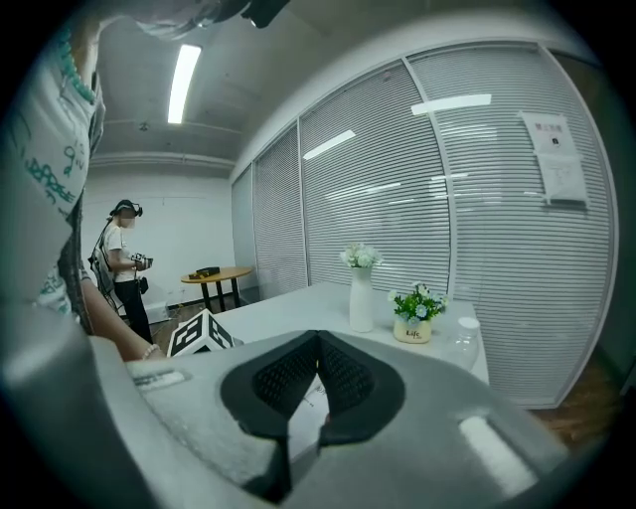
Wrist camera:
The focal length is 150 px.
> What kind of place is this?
An office-like room
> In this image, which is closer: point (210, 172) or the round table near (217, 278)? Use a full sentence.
Measured from the camera, the closer of point (210, 172) and the round table near (217, 278) is the round table near (217, 278).
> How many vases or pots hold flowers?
Two
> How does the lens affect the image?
It gives a wide fisheye view with curved lines and dark corners.
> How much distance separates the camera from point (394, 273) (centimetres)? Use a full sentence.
By my estimate, point (394, 273) is 88 cm from the camera.
